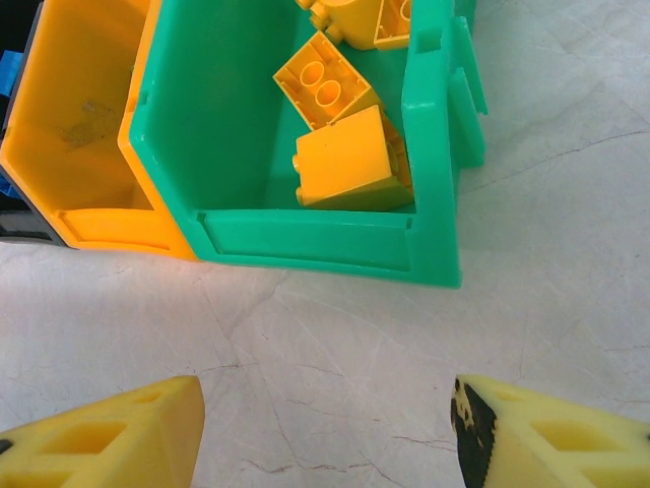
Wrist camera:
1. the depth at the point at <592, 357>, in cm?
around 13.3 cm
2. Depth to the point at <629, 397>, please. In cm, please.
around 12.6 cm
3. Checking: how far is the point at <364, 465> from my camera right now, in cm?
around 16.4 cm
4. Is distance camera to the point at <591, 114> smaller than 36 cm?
yes
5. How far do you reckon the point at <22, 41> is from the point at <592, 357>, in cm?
around 42.2 cm
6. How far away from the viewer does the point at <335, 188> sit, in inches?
around 6.2 in
